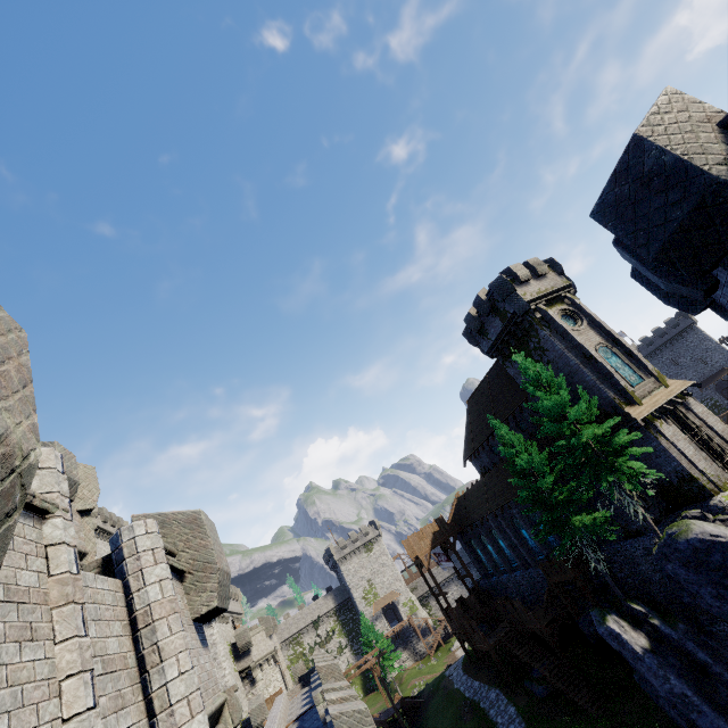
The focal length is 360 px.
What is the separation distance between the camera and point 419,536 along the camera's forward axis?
44.8 metres

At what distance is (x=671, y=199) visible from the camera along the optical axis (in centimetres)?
478

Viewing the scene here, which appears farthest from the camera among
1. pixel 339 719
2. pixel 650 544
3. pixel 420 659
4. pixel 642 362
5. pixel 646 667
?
pixel 420 659

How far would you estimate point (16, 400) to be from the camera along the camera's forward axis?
7.63ft

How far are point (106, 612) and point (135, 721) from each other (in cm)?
124

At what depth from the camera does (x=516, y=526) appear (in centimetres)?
3503

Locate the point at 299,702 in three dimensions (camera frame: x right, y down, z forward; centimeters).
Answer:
(-549, 2891, 3109)

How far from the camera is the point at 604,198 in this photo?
558 centimetres

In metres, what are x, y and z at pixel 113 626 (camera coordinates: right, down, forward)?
(-3.16, 3.30, 4.58)

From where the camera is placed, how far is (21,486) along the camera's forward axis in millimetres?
2180

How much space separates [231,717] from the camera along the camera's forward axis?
242 inches

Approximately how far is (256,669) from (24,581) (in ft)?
157

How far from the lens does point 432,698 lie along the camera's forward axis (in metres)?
39.7

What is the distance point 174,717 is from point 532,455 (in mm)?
25177

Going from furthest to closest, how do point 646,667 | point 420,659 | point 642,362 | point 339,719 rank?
point 420,659 > point 642,362 > point 646,667 > point 339,719

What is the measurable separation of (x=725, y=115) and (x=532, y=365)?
20786 mm

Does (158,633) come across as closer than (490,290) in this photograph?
Yes

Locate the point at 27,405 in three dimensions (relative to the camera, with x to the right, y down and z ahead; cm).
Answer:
(-226, 28, 245)

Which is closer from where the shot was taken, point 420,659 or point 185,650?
point 185,650

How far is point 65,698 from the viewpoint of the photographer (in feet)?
8.30

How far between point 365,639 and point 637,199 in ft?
202

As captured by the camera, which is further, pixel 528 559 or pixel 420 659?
pixel 420 659

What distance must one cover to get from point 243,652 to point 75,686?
1852 inches
